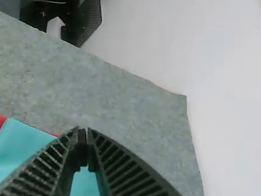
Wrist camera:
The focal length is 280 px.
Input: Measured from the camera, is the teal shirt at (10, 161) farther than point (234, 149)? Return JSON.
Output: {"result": false}
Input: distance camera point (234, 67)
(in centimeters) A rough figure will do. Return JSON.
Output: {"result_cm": 58}
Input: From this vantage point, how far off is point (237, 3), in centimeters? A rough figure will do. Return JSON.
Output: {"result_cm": 63}
